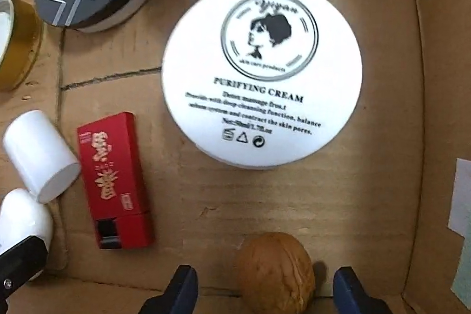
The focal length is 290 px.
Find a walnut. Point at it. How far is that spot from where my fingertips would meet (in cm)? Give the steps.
Where the fingertips would meet: at (264, 277), depth ≈ 12.9 cm
Walnut: at (276, 277), depth ≈ 11.4 cm
Ahead = object depth - fingertip depth = 11.4 - 12.9 = -1.5 cm
Right of the fingertips ≈ 0.5 cm
Down from the fingertips ≈ -0.4 cm
Distance = √(ahead² + right² + down²) = √((-1.5)² + 0.5² + (-0.4)²) = 1.6 cm
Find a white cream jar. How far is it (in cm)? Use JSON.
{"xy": [262, 76], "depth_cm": 8.6}
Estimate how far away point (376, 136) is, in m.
0.125
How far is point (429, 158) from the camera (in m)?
0.119
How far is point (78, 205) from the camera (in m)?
0.142
